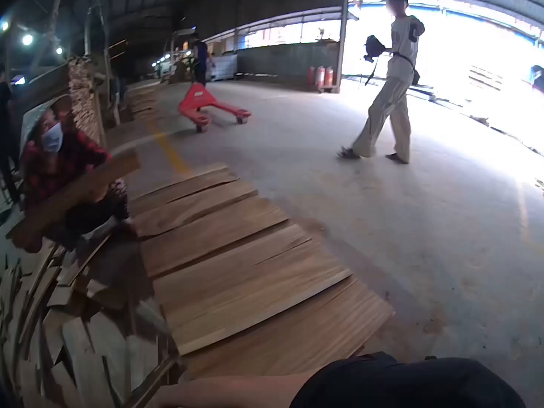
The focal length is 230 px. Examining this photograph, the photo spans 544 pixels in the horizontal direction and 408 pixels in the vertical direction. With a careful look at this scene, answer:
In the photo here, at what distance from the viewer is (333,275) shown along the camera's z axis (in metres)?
0.589

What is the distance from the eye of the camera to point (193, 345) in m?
0.406

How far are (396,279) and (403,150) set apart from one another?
144.2 cm

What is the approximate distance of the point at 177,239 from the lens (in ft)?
2.165

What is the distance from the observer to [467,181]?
1.477m

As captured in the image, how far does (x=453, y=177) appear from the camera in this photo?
60.45 inches

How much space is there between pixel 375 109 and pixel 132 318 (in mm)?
1960

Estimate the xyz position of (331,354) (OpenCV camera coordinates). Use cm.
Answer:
(12.1, 33.2, 41.2)

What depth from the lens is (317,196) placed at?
4.549 feet

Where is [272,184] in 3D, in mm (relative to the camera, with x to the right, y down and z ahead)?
(0, -122, 1468)

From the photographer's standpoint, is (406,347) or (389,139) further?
(389,139)

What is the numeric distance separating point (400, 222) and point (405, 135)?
1.068 m

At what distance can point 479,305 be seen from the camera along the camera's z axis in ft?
2.018

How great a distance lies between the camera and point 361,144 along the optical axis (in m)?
1.759

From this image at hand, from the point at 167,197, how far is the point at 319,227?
0.757 metres

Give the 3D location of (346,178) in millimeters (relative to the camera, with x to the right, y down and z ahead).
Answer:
(524, -182, 1566)

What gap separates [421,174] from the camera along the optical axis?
5.408 feet

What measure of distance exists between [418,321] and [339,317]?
44.4cm

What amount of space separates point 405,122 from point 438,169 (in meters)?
0.542
